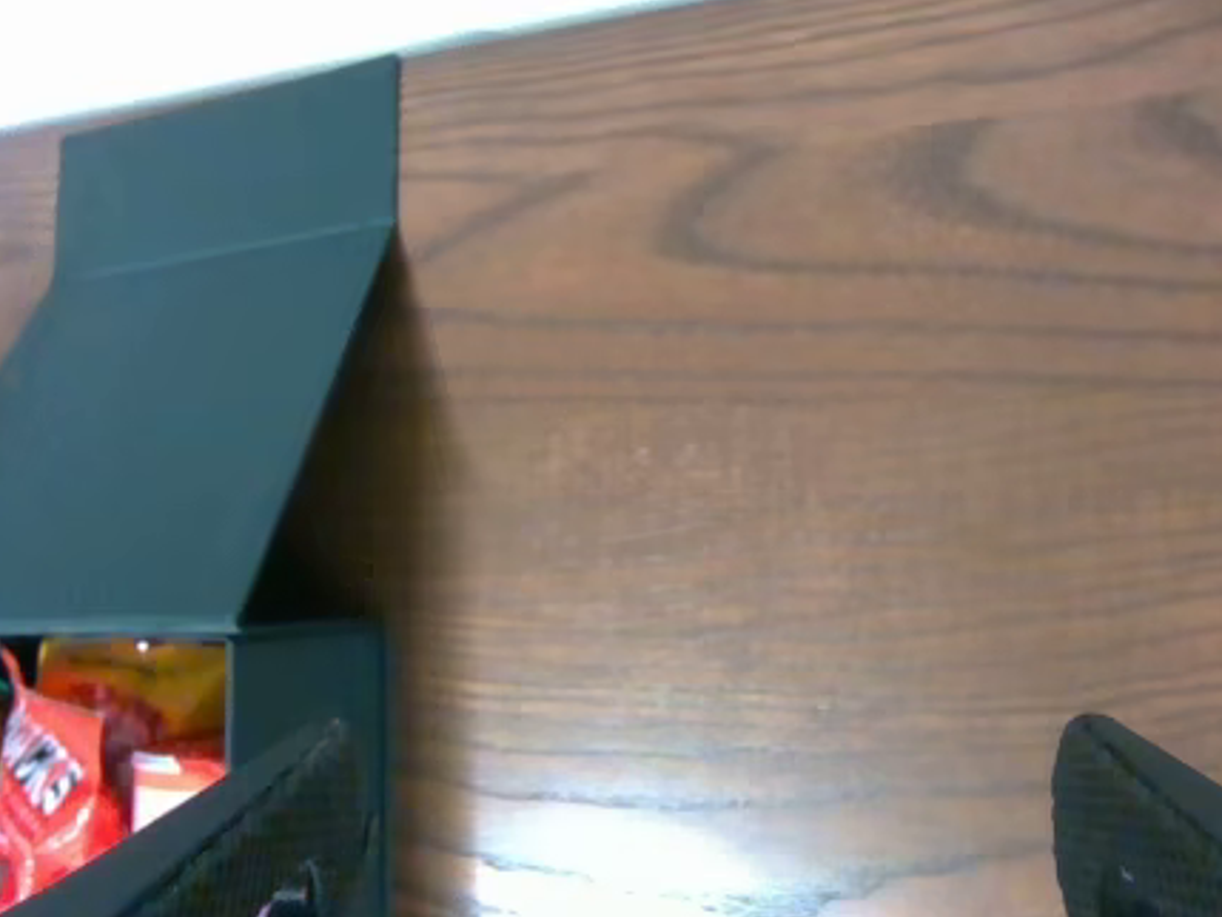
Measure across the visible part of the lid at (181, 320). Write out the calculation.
Real size ≈ 25.6 cm
Edge pixels: (30, 630), (299, 80)
Apparent size = sqrt((299 - 30)^2 + (630 - 80)^2) = 612 px
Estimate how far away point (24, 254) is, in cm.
46.3
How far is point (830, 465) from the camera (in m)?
0.32
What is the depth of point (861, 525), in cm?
31.6
